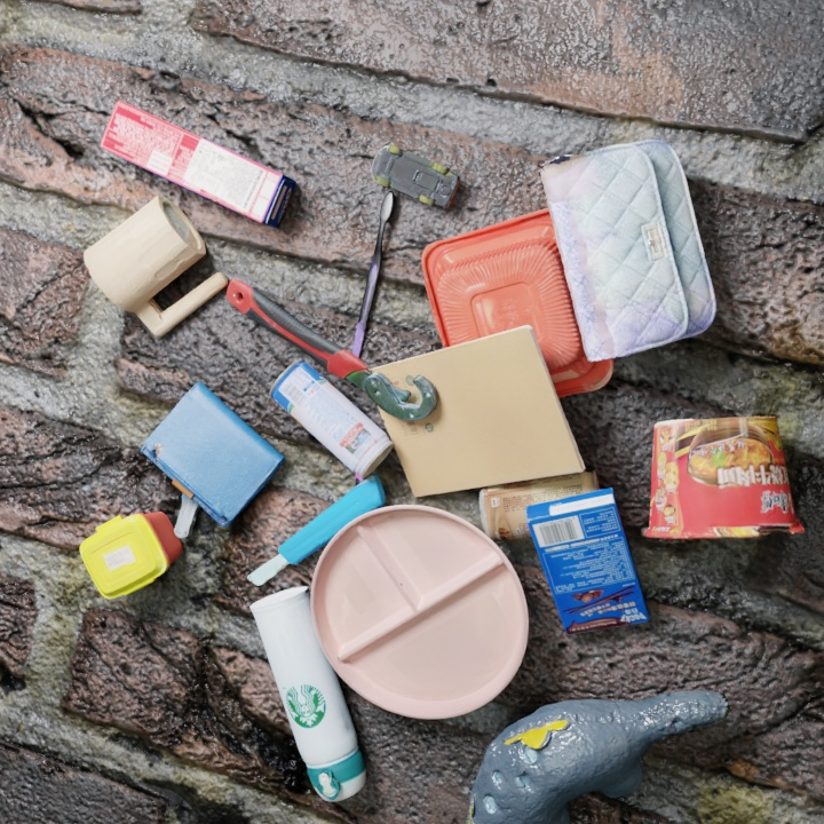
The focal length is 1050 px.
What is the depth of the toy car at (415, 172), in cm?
106.8
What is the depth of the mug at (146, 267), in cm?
113.7
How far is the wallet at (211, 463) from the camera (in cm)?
115.5
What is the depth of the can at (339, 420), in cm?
110.3
